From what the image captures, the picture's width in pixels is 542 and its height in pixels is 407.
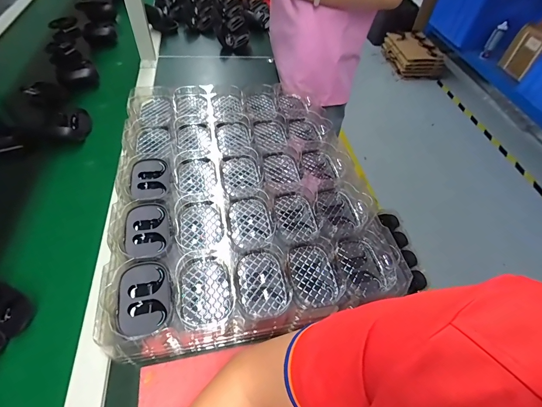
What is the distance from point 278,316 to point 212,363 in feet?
0.330

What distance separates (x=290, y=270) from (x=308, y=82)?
1.649ft

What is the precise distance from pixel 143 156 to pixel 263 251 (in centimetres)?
26.9

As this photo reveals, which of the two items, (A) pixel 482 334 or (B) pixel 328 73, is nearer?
(A) pixel 482 334

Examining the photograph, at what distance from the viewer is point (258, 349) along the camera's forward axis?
307 millimetres

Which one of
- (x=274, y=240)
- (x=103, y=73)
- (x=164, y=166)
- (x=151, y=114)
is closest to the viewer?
(x=274, y=240)

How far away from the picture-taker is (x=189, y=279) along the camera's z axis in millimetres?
385

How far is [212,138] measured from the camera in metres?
0.560

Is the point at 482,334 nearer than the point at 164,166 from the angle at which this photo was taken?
Yes

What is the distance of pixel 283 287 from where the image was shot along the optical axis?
0.388 meters

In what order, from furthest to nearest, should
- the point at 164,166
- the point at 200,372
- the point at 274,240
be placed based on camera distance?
1. the point at 164,166
2. the point at 274,240
3. the point at 200,372

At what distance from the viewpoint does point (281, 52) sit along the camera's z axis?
2.355 ft

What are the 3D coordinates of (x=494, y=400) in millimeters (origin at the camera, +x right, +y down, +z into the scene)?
(110, 97, 145)

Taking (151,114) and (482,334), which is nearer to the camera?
(482,334)

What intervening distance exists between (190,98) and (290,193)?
1.025 ft

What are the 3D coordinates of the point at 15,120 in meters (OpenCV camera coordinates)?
(-0.733, -0.237, 0.839)

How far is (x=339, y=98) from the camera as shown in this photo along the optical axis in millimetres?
755

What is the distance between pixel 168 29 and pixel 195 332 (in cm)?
94.8

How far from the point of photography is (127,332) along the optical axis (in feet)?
1.074

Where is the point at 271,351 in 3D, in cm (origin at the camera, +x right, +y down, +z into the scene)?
(0.1, 15.4, 30.5)

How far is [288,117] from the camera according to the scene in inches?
24.77

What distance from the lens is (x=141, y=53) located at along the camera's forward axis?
0.794 metres

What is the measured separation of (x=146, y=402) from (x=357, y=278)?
0.981ft
